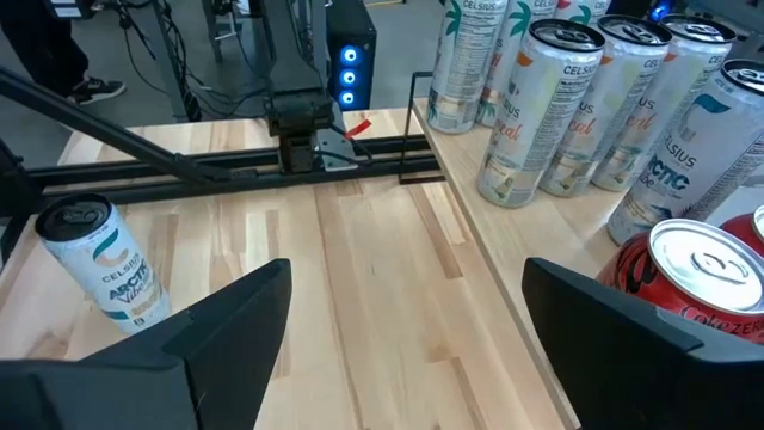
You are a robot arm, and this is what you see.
how far left right up down to get on the Arctic Vibe can @ 561,51
A rough figure will do. right: 11 centimeters, up: 7 centimeters
Which is nearer the fingertip pads, the red cola can @ 685,266 or the white can @ 709,154? the red cola can
What advance is still needed to bring the fingertips level with the Arctic Vibe can @ 561,51? A rough figure will do. approximately 19 centimeters
